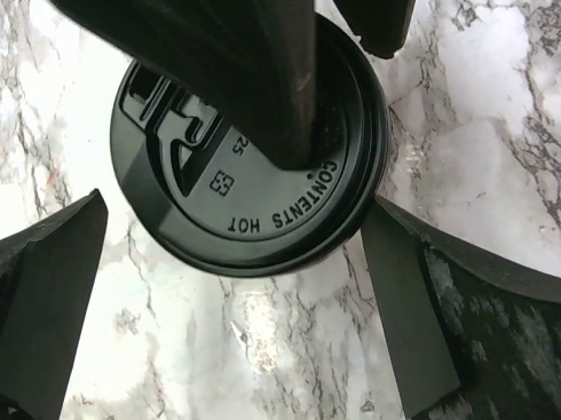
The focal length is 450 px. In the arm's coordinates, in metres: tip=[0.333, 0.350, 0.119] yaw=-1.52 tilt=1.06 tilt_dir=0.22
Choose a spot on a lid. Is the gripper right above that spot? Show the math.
Lid: at (223, 180)
Spot straight below the gripper: (230, 207)
Error right in the image ≈ 0.003 m
Error up in the image ≈ 0.007 m
Image right, in the arm's axes = (cos(yaw), sin(yaw)) = (cos(-1.52), sin(-1.52)) = (0.051, -0.999)
Image up, in the arm's axes = (-sin(yaw), cos(yaw)) = (0.999, 0.051)
Move = error right × image right + error up × image up = 0.003 × (0.051, -0.999) + 0.007 × (0.999, 0.051) = (0.007, -0.003) m
New position = tip + move = (0.333, 0.350) + (0.007, -0.003) = (0.340, 0.347) m
Distance to move = √(0.007² + (-0.003)²) = 0.008 m
Lined up (within 0.02 m)? 0.008 < 0.02, so yes
